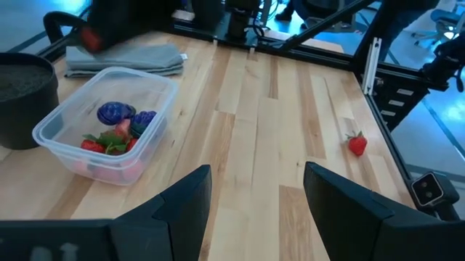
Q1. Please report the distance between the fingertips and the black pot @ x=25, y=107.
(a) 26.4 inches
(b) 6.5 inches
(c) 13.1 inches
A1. c

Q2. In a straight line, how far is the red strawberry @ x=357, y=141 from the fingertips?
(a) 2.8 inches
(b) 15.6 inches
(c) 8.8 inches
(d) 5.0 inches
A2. b

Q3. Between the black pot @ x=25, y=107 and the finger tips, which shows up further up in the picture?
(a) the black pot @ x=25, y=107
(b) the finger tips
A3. a

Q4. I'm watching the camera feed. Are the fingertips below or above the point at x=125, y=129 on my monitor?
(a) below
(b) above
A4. a

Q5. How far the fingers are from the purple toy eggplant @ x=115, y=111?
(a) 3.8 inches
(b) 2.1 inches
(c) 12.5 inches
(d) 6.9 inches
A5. c

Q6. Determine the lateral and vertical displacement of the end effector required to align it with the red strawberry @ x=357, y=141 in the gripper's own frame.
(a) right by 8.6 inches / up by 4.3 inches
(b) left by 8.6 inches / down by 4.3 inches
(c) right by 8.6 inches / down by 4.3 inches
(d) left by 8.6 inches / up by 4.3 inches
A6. c

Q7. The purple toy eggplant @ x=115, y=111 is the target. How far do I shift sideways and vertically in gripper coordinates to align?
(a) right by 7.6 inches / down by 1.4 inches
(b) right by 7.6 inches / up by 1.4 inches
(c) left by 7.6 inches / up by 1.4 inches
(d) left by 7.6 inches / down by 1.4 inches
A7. d

